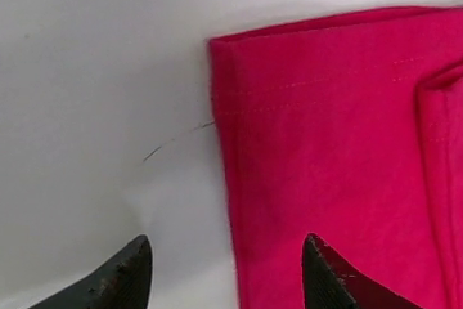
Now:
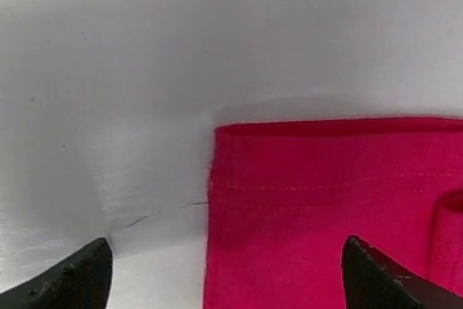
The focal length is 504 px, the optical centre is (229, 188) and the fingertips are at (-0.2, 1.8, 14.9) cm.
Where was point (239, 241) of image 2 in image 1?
[254, 154]
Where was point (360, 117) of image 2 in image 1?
[331, 14]
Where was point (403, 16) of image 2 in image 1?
out of view
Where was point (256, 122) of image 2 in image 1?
[242, 31]
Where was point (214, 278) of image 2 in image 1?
[238, 200]
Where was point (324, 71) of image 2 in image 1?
out of view
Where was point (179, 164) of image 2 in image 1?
[181, 84]
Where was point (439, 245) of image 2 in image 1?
[427, 128]
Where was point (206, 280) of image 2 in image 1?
[230, 203]
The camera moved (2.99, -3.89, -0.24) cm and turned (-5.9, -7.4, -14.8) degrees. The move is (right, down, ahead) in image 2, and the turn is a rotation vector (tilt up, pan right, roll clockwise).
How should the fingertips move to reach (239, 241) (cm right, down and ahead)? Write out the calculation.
Same point in image 1: (254, 154)
Lens distortion: small
Corrected for the turn = (254, 154) rotated by (5.9, 7.4, 14.8) degrees = (335, 117)
Disparity in y = 117 - 241 = -124 px
Pixels from centre = 117 - 188 = -71 px
Depth = (focal length × move down - pixels from centre × move ahead) / disparity = (504 × (-3.89) - (-71) × (-0.24)) / (-124) = (-1960.56 - 17.04) / (-124) = -1977.6 / (-124) = 15.9 cm
Right of the camera = (x - centre x) × depth / focal length = (239 - 229) × 15.9 / 504 = 0.3 cm
Down from the camera = (y - centre y) × depth / focal length = (241 - 188) × 15.9 / 504 = 1.7 cm
From the fingertips = (right, down, depth) - fingertips = (0.3, 1.7, 15.9) - (-0.2, 1.8, 14.9) = (0.5, -0.1, 1.0) cm
Between the fingers? maybe
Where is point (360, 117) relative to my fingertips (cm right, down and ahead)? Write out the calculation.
Same point in image 1: (331, 14)
Lens distortion: small
Corrected for the turn = (331, 14) rotated by (5.9, 7.4, 14.8) degrees = (458, -11)
Disparity in y = -11 - 117 = -128 px
Pixels from centre = -11 - 188 = -199 px
Depth = (focal length × move down - pixels from centre × move ahead) / disparity = (504 × (-3.89) - (-199) × (-0.24)) / (-128) = (-1960.56 - 47.76) / (-128) = -2008.32 / (-128) = 15.7 cm
Right of the camera = (x - centre x) × depth / focal length = (360 - 229) × 15.7 / 504 = 4.1 cm
Down from the camera = (y - centre y) × depth / focal length = (117 - 188) × 15.7 / 504 = -2.2 cm
From the fingertips = (right, down, depth) - fingertips = (4.1, -2.2, 15.7) - (-0.2, 1.8, 14.9) = (4.3, -4.0, 0.8) cm
Between the fingers? no
